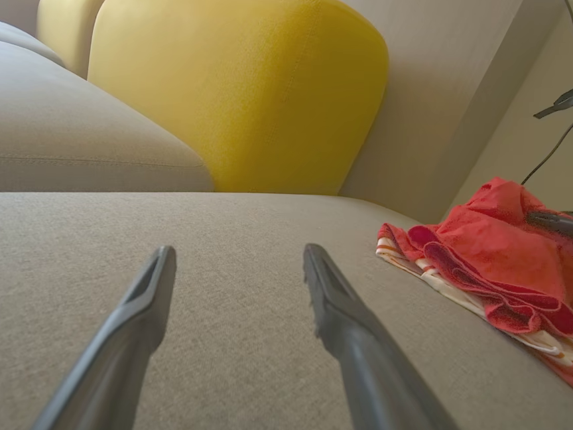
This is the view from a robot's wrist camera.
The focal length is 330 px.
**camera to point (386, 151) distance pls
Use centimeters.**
Approx. 75 centimeters

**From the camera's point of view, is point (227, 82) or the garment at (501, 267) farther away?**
Point (227, 82)

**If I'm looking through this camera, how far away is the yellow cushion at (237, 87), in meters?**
Approx. 0.61 meters

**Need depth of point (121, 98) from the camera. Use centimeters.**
Approx. 93 centimeters

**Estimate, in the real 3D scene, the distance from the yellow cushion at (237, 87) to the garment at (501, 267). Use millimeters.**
Approx. 504 millimeters

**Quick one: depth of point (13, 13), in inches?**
Approx. 64 inches

